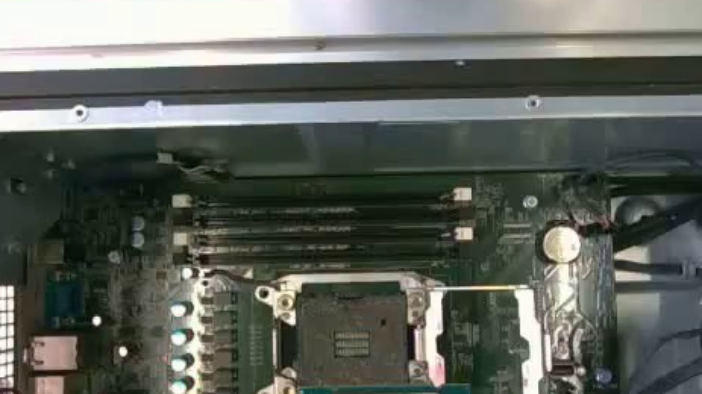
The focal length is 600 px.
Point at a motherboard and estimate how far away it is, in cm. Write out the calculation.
Pixel: (200, 299)
Edges: (28, 346), (614, 344)
Size in the image = sqrt((614 - 28)^2 + (346 - 344)^2) = 586 px
Physical size ≈ 30.3 cm
Depth = focal length * physical size / size in the image = 600 * 30.3 / 586 = 31.0 cm
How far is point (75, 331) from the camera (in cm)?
31.2
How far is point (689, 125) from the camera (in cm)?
20.1
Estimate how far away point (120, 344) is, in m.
0.321
